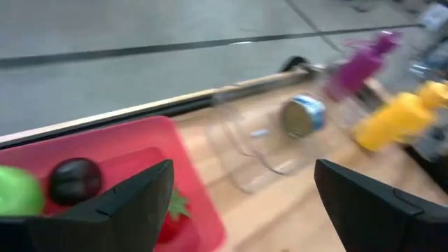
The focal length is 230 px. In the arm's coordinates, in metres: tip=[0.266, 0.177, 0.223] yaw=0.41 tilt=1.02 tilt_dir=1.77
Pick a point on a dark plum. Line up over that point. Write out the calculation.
Dark plum: pixel (75, 179)
Going straight down, the gripper lands at: (174, 246)
Gap right in the image ≈ -0.127 m
Gap up in the image ≈ 0.055 m
Image right, in the arm's axes = (cos(yaw), sin(yaw)) = (cos(0.41), sin(0.41)) = (0.917, 0.399)
Image up, in the arm's axes = (-sin(yaw), cos(yaw)) = (-0.399, 0.917)
Move = gap right · image right + gap up · image up = -0.127 · (0.917, 0.399) + 0.055 · (-0.399, 0.917) = (-0.138, 0.000) m
New position = tip + move = (0.266, 0.177) + (-0.138, 0.000) = (0.128, 0.177) m
Length of the move = √((-0.138)² + 0.000²) = 0.138 m
Already lined up (within 0.02 m)? 0.138 ≥ 0.02, so no
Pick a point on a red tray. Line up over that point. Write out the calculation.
Red tray: pixel (200, 210)
Going straight down, the gripper lands at: (174, 246)
Gap right in the image ≈ 0.022 m
Gap up in the image ≈ 0.038 m
Image right, in the arm's axes = (cos(yaw), sin(yaw)) = (cos(0.41), sin(0.41)) = (0.917, 0.399)
Image up, in the arm's axes = (-sin(yaw), cos(yaw)) = (-0.399, 0.917)
Move = gap right · image right + gap up · image up = 0.022 · (0.917, 0.399) + 0.038 · (-0.399, 0.917) = (0.005, 0.044) m
New position = tip + move = (0.266, 0.177) + (0.005, 0.044) = (0.271, 0.221) m
Length of the move = √(0.005² + 0.044²) = 0.044 m
Already lined up (within 0.02 m)? 0.044 ≥ 0.02, so no
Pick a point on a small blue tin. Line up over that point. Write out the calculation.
Small blue tin: pixel (302, 116)
Going straight down, the gripper lands at: (174, 246)
Gap right in the image ≈ 0.199 m
Gap up in the image ≈ 0.220 m
Image right, in the arm's axes = (cos(yaw), sin(yaw)) = (cos(0.41), sin(0.41)) = (0.917, 0.399)
Image up, in the arm's axes = (-sin(yaw), cos(yaw)) = (-0.399, 0.917)
Move = gap right · image right + gap up · image up = 0.199 · (0.917, 0.399) + 0.220 · (-0.399, 0.917) = (0.095, 0.281) m
New position = tip + move = (0.266, 0.177) + (0.095, 0.281) = (0.361, 0.458) m
Length of the move = √(0.095² + 0.281²) = 0.297 m
Already lined up (within 0.02 m)? 0.297 ≥ 0.02, so no
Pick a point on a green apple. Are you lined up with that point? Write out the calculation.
Green apple: pixel (17, 192)
Going straight down, the gripper lands at: (174, 246)
Gap right in the image ≈ -0.165 m
Gap up in the image ≈ 0.028 m
Image right, in the arm's axes = (cos(yaw), sin(yaw)) = (cos(0.41), sin(0.41)) = (0.917, 0.399)
Image up, in the arm's axes = (-sin(yaw), cos(yaw)) = (-0.399, 0.917)
Move = gap right · image right + gap up · image up = -0.165 · (0.917, 0.399) + 0.028 · (-0.399, 0.917) = (-0.162, -0.040) m
New position = tip + move = (0.266, 0.177) + (-0.162, -0.040) = (0.104, 0.137) m
Length of the move = √((-0.162)² + (-0.040)²) = 0.167 m
Lined up (within 0.02 m)? 0.167 ≥ 0.02, so no
